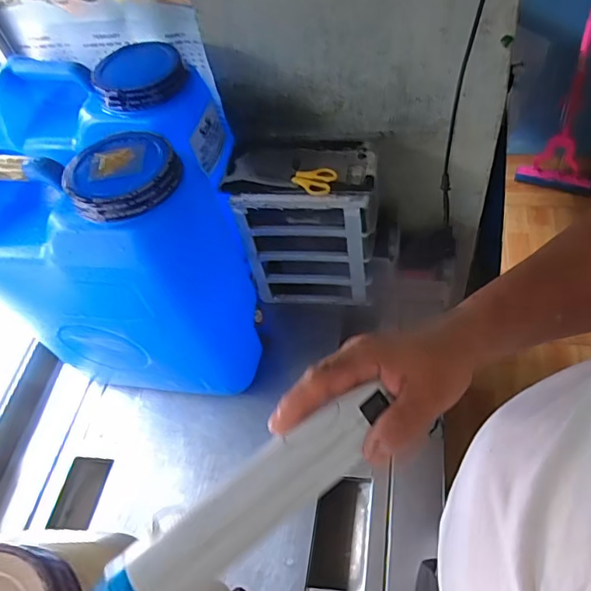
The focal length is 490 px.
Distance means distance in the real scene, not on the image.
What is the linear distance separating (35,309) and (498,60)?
2.354 feet

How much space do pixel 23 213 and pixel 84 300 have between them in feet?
0.430

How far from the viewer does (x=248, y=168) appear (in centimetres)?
80.7

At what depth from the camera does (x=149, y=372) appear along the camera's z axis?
2.582 feet

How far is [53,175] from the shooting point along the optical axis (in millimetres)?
607

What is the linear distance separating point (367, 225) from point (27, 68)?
0.535 meters

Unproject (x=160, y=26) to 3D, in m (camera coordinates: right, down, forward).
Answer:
(-0.200, -0.411, 0.784)

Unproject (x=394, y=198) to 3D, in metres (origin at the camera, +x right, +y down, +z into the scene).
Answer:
(0.185, -0.178, 0.887)

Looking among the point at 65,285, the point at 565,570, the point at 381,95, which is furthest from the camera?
the point at 381,95

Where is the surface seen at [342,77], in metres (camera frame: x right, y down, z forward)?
(0.075, -0.328, 0.737)

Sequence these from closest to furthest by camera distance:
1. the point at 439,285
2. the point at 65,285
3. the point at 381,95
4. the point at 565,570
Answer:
the point at 565,570 < the point at 65,285 < the point at 381,95 < the point at 439,285

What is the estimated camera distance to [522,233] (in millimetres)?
1858

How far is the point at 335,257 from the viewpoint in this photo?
842 millimetres

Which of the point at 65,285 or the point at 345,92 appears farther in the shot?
the point at 345,92

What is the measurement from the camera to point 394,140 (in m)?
0.800

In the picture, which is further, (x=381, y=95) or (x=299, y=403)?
(x=381, y=95)

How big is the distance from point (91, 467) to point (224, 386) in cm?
26.7

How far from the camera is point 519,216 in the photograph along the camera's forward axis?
6.203 feet

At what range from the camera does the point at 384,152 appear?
0.823m

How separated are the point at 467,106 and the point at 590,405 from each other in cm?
58.4

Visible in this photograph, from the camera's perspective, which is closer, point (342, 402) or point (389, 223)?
point (342, 402)

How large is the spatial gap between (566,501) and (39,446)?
1.010m

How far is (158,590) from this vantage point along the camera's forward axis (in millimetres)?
273
